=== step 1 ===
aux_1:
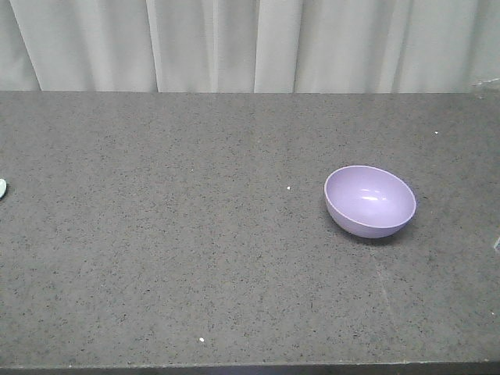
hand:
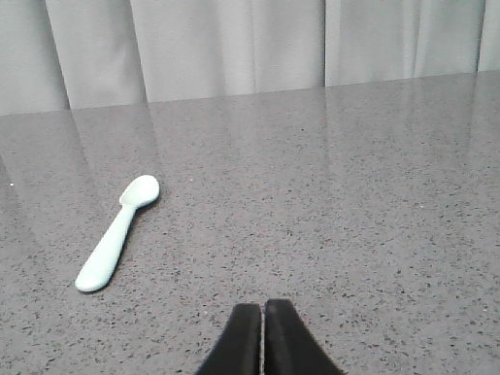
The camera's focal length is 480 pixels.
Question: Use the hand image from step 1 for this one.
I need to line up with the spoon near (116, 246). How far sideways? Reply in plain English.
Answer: It comes to 9.7 cm to the left.

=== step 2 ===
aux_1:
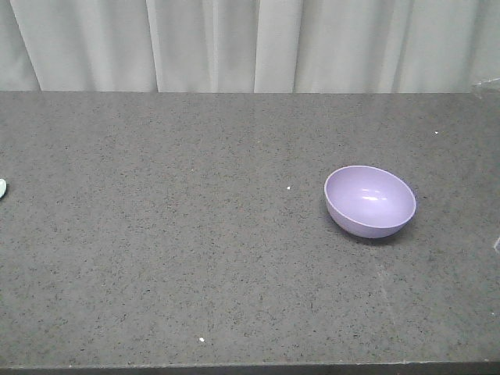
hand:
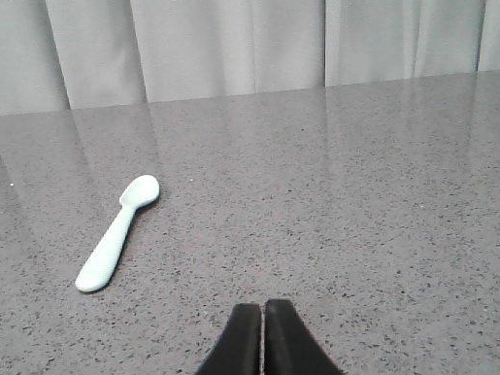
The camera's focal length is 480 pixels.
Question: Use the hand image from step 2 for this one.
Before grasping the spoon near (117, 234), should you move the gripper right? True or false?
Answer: false

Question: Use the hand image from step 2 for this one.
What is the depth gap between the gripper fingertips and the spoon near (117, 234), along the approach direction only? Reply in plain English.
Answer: 22.8 cm from the fingertips.

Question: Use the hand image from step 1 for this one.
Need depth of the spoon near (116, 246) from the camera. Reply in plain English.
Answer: I'd estimate 34.5 cm.

